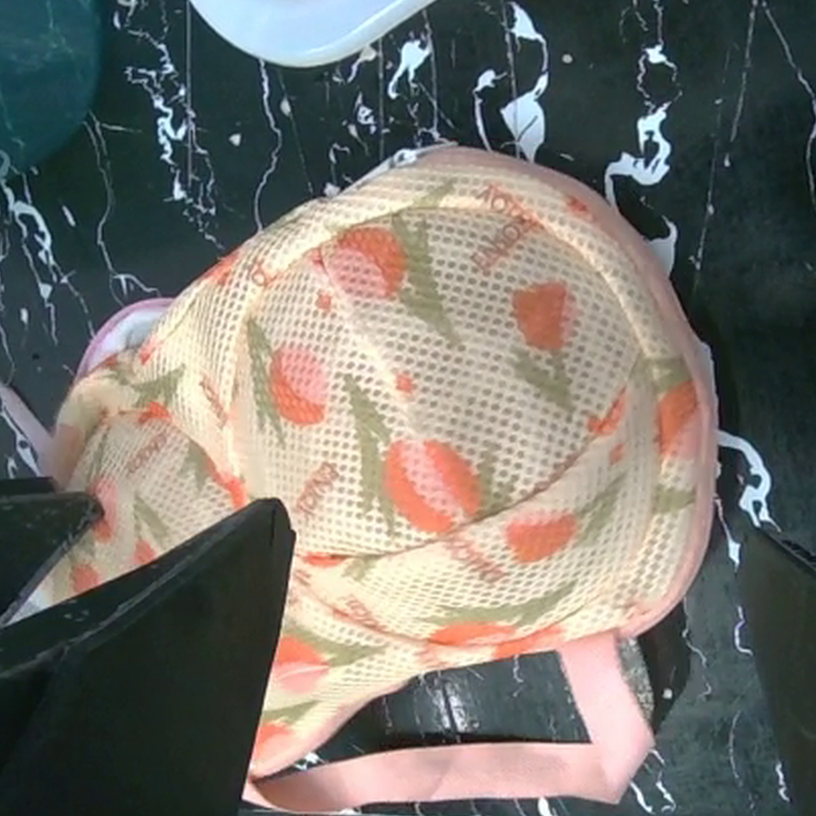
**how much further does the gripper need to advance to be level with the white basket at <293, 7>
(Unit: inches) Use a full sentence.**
Measured along the approach axis, the fingertips are short of the white basket at <293, 7> by 3.7 inches.

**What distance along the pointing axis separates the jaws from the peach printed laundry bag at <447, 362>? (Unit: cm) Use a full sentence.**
Ignoring sideways offset, the peach printed laundry bag at <447, 362> is ahead of the fingertips along the tool axis by 7.3 centimetres.

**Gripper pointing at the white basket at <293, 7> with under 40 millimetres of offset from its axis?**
nope

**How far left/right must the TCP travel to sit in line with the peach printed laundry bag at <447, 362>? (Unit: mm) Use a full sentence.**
The lateral move that lines the hand up with the peach printed laundry bag at <447, 362> is 16 millimetres left.

